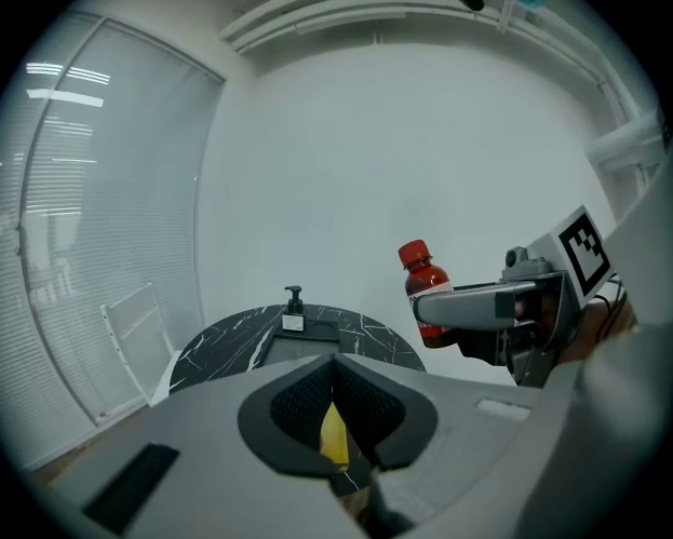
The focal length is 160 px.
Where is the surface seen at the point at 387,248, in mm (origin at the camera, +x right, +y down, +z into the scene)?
(243, -99, 760)

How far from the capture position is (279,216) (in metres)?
0.87

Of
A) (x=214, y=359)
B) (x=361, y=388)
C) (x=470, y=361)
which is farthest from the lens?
(x=470, y=361)

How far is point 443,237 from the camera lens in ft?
2.22

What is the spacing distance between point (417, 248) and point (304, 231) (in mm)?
764

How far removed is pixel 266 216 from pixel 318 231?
336 mm

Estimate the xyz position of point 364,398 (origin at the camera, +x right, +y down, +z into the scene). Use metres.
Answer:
(0.015, 0.067, 0.071)

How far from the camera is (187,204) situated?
2.637ft

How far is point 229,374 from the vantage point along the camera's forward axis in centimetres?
34.9

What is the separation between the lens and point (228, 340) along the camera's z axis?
484 millimetres

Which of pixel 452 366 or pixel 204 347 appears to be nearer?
pixel 204 347

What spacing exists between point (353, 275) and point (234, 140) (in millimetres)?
1237

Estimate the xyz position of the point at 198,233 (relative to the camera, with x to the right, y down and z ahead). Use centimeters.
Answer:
(-96.1, -25.1, 92.0)

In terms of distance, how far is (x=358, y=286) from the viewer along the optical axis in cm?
81.8

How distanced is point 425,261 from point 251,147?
4.096 ft

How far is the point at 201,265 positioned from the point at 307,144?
1063 mm

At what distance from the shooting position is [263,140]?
838 mm

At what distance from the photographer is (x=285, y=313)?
1.538ft

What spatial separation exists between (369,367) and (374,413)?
0.03 meters

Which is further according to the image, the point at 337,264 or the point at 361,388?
the point at 337,264

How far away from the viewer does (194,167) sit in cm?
77.2

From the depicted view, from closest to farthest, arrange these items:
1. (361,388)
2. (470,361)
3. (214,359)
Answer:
(361,388) → (214,359) → (470,361)

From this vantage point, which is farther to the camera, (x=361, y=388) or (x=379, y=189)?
(x=379, y=189)
